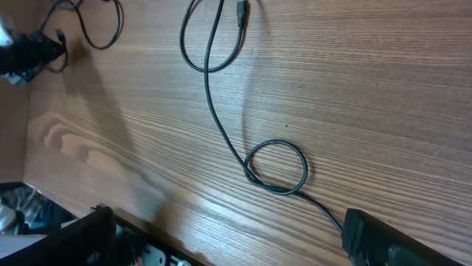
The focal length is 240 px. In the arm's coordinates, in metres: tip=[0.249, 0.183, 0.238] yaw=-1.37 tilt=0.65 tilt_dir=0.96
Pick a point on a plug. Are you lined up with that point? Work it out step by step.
Plug: pixel (241, 12)
Spot straight below the gripper: (321, 164)
Gap right in the picture ≈ -0.112 m
Gap up in the picture ≈ 0.225 m
Picture right, in the arm's axes = (cos(yaw), sin(yaw)) = (cos(-1.37), sin(-1.37)) = (0.199, -0.980)
Picture up, in the arm's axes = (-sin(yaw), cos(yaw)) = (0.980, 0.199)
Move = gap right × picture right + gap up × picture up = -0.112 × (0.199, -0.980) + 0.225 × (0.980, 0.199) = (0.198, 0.155) m
New position = tip + move = (0.249, 0.183) + (0.198, 0.155) = (0.447, 0.338) m
Distance to move = √(0.198² + 0.155²) = 0.251 m
Lined up (within 0.02 m)? 0.251 ≥ 0.02, so no
